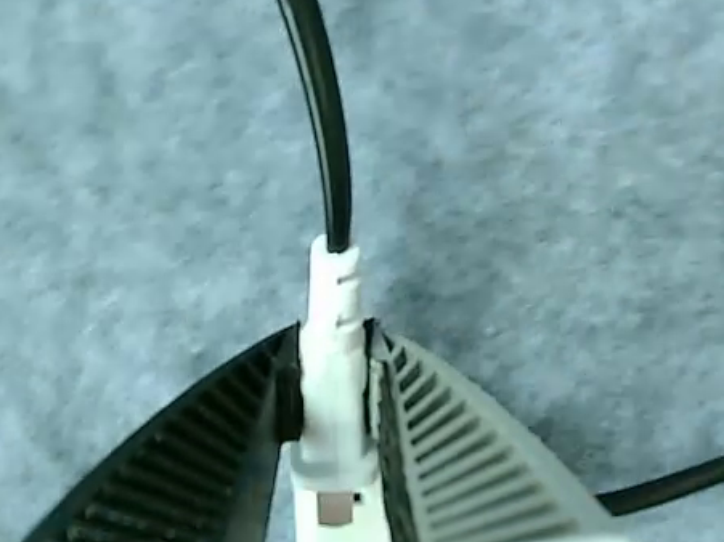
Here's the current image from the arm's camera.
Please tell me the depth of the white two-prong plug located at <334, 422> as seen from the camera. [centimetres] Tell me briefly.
The camera is 13.1cm from the white two-prong plug located at <334, 422>.

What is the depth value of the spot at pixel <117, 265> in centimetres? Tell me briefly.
About 13.8cm from the camera.

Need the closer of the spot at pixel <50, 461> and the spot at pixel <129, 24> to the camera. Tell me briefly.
Closer: the spot at pixel <129, 24>

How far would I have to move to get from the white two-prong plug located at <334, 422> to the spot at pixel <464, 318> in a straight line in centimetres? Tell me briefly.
roughly 3.3cm

